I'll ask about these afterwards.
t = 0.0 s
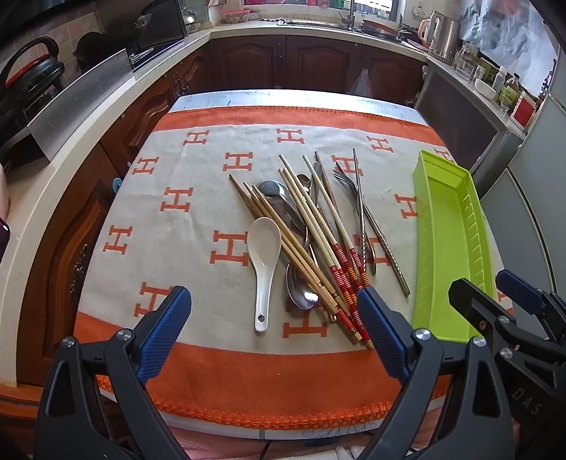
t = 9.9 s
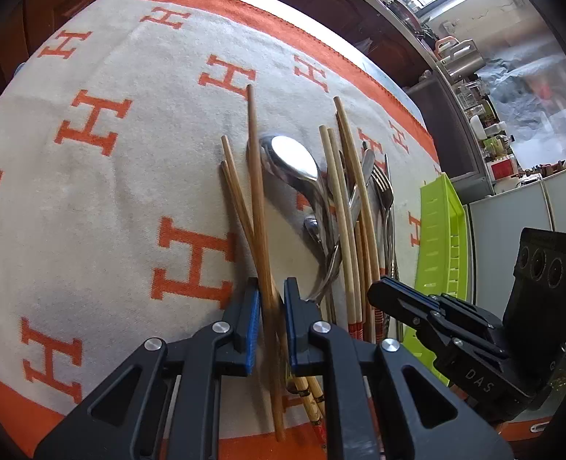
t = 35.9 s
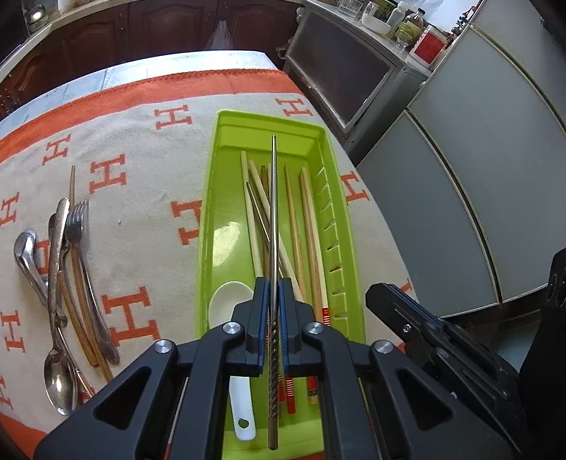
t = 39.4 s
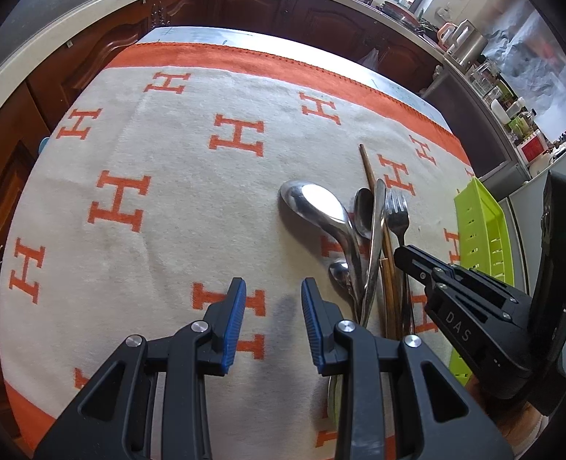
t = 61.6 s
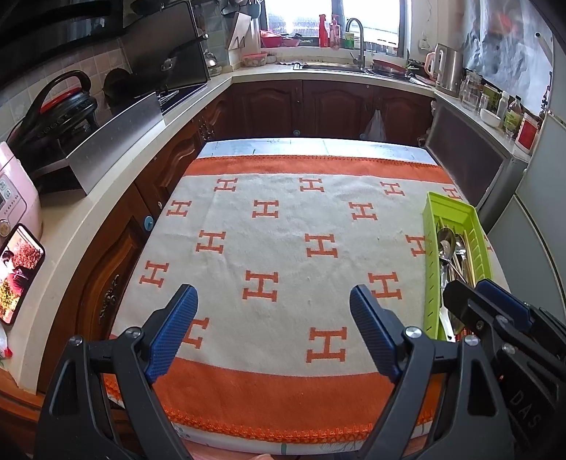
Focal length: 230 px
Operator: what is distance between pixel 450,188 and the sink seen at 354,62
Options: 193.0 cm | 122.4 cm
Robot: 122.4 cm
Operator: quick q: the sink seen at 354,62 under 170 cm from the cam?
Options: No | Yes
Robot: Yes
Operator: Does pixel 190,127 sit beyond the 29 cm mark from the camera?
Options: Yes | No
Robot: Yes
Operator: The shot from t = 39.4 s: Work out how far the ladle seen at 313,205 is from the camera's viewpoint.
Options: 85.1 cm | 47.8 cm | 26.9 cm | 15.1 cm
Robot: 15.1 cm
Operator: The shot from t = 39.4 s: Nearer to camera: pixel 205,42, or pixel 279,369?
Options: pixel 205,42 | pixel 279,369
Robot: pixel 279,369
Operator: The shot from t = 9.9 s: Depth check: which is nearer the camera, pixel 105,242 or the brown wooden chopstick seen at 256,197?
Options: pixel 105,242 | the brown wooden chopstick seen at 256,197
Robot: pixel 105,242
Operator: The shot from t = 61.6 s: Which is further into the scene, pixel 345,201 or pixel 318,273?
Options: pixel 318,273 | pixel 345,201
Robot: pixel 345,201
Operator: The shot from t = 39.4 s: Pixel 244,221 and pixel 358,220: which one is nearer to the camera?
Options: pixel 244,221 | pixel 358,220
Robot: pixel 244,221
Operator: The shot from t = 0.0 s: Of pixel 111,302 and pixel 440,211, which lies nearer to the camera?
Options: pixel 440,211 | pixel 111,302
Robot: pixel 111,302
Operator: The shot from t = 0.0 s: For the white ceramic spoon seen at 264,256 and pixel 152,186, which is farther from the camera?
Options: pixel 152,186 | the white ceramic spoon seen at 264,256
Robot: pixel 152,186
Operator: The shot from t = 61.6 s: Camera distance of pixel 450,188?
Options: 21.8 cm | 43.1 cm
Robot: 43.1 cm
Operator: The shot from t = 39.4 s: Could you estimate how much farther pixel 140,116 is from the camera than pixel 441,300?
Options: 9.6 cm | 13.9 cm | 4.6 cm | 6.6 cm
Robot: 6.6 cm
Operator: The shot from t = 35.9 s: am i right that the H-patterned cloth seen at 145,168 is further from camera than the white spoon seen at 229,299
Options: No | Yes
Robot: Yes
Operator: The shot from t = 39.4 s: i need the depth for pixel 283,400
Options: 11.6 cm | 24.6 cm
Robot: 11.6 cm
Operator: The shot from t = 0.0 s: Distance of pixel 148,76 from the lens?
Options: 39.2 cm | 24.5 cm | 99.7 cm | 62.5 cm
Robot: 39.2 cm
